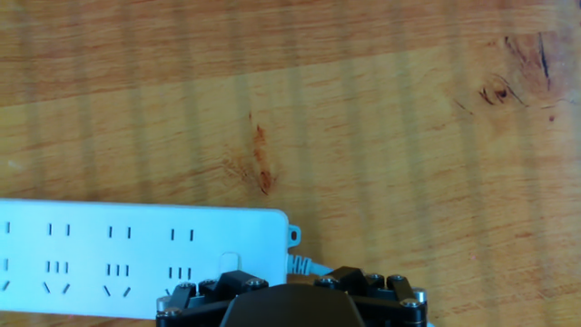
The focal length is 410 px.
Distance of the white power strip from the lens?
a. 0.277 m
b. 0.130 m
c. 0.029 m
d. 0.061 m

a.

